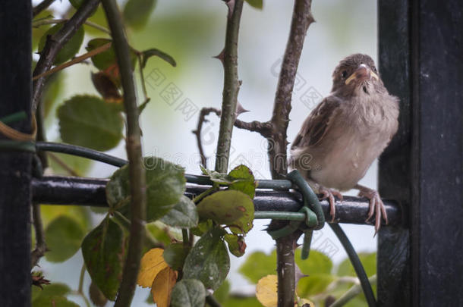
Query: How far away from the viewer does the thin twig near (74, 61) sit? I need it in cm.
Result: Roughly 52.5 cm.
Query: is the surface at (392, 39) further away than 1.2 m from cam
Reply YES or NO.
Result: NO
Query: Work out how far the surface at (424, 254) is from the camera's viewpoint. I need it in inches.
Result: About 23.4 in.
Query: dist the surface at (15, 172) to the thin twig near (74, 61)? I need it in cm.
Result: They're about 10.3 cm apart.
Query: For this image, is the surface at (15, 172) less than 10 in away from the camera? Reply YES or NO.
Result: NO
